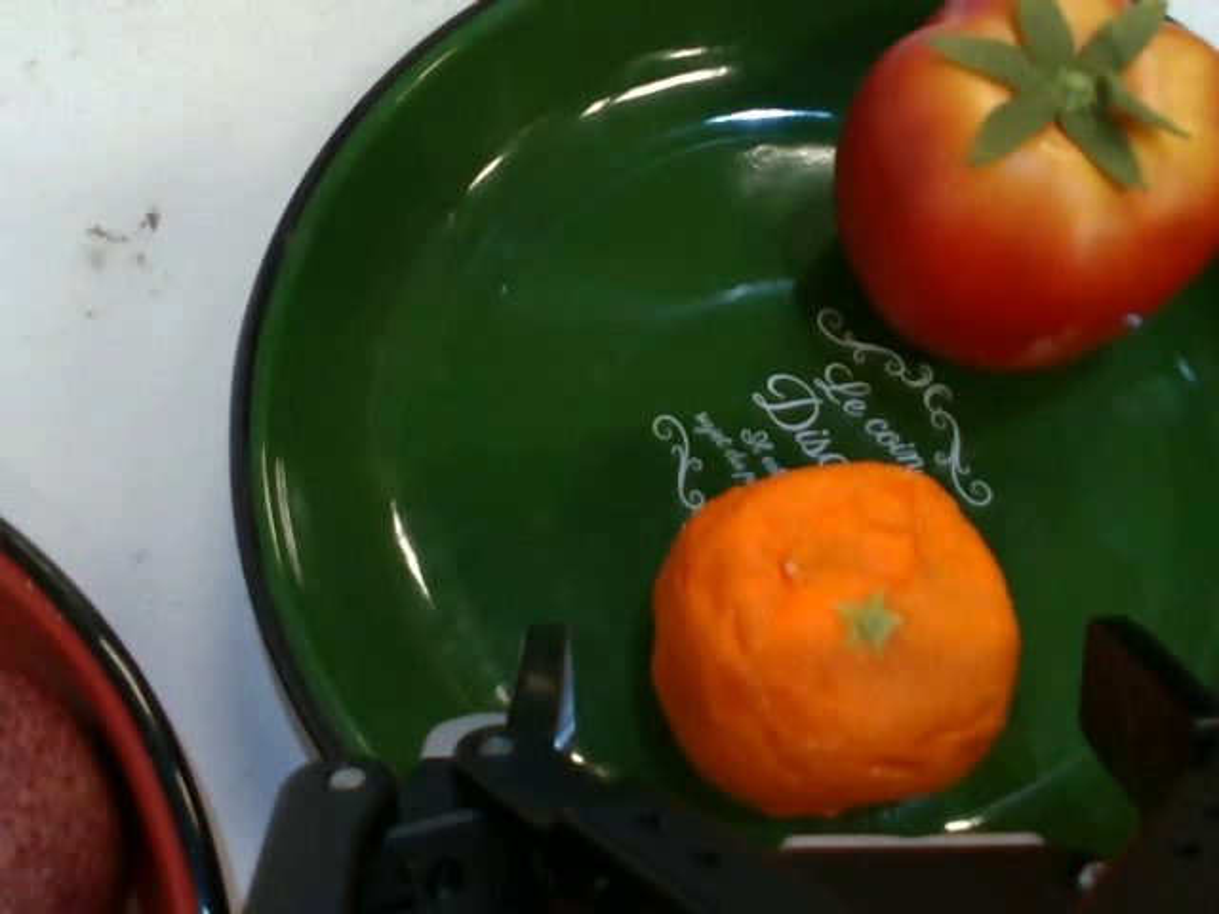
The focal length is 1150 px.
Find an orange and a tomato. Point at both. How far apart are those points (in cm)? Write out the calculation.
Orange: pixel (835, 655), depth ≈ 18.1 cm
Tomato: pixel (1014, 261), depth ≈ 20.3 cm
Gap in the image plane ≈ 7.4 cm
Depth gap = 20.3 − 18.1 = 2.2 cm
Distance = √(gap in the image plane² + depth gap²) = √(7.4² + 2.2²) = 7.7 cm
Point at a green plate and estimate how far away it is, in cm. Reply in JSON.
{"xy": [557, 309], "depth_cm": 25.6}
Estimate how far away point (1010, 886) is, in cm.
10.5
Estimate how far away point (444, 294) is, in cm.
25.4
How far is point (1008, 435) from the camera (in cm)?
24.5
